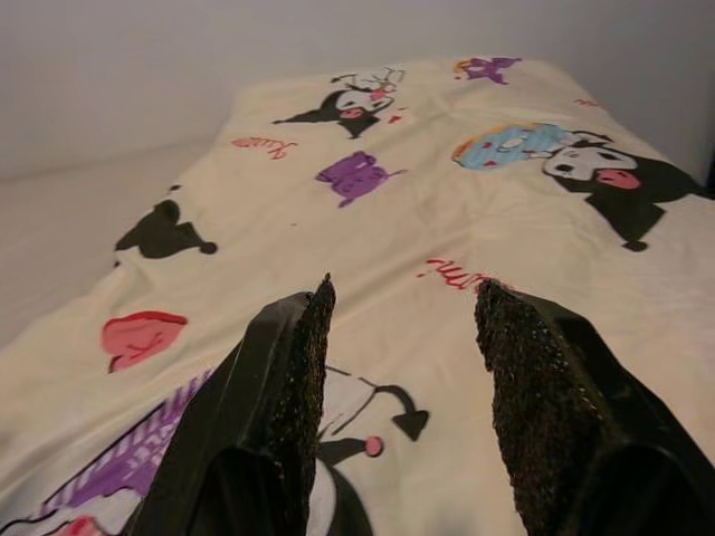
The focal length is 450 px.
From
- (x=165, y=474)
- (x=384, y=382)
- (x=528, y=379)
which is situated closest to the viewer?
(x=165, y=474)

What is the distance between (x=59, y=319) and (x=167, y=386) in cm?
16.0

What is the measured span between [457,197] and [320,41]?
565 mm

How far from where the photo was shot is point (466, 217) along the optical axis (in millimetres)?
452

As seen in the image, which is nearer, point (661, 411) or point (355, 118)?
point (661, 411)

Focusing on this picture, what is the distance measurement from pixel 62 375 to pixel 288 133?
0.523 meters

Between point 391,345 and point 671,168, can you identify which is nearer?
point 391,345

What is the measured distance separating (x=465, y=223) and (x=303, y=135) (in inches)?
15.73

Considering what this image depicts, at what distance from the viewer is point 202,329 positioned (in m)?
0.379

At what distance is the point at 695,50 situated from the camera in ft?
2.870

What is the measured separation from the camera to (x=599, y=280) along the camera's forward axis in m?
0.342

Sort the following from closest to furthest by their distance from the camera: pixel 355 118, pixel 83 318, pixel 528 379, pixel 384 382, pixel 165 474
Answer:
pixel 165 474
pixel 528 379
pixel 384 382
pixel 83 318
pixel 355 118

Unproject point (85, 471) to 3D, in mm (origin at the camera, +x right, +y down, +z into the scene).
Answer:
(-174, 133, 293)

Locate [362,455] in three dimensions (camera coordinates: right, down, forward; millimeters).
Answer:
(4, 108, 258)

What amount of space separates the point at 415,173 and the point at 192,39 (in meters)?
0.606

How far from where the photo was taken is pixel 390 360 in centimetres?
31.2

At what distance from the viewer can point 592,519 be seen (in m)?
0.063

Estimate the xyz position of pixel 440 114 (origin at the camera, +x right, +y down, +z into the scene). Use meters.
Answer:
(0.131, -0.231, 0.706)

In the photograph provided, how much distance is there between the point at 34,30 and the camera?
34.77 inches

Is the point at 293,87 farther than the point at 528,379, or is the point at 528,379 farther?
the point at 293,87

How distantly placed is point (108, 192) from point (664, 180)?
2.829ft

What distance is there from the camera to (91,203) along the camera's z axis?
2.714ft

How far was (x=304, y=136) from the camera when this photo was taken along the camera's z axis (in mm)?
743
